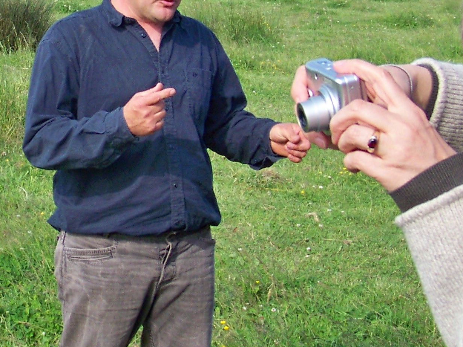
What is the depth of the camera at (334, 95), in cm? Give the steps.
Edge pixels: (326, 58), (326, 133)
True span ≈ 7.5 cm
Apparent span = 133 - 58 = 75 px
Focal length ≈ 1470 px
Distance from the camera = focal length · true span / apparent span = 1470 · 7.5 / 75 = 147.0 cm
